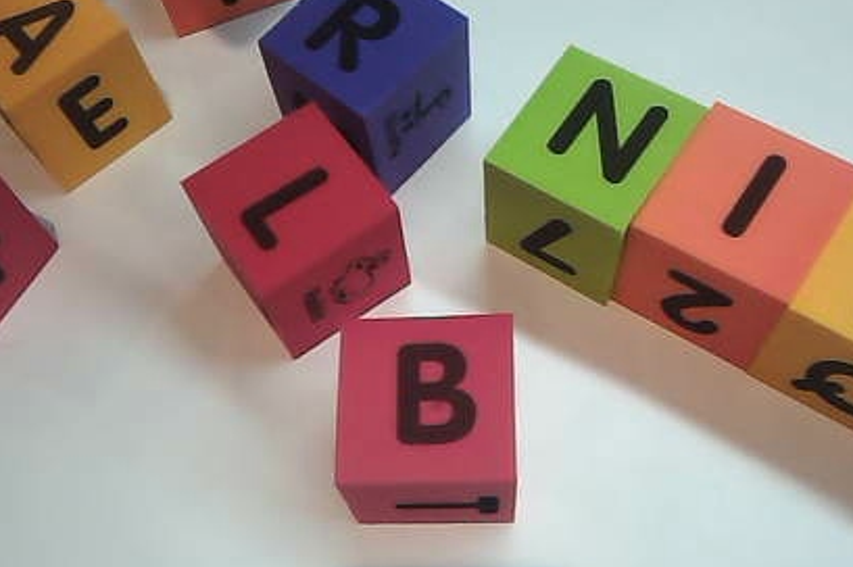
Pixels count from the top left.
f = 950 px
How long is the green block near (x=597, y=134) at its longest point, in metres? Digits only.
0.068
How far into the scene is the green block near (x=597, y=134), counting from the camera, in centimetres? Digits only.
29.3
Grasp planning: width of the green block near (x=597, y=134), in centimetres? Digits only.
4.8
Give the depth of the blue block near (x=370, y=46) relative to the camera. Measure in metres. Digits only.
0.313
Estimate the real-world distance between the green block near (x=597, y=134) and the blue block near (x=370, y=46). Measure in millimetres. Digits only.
81
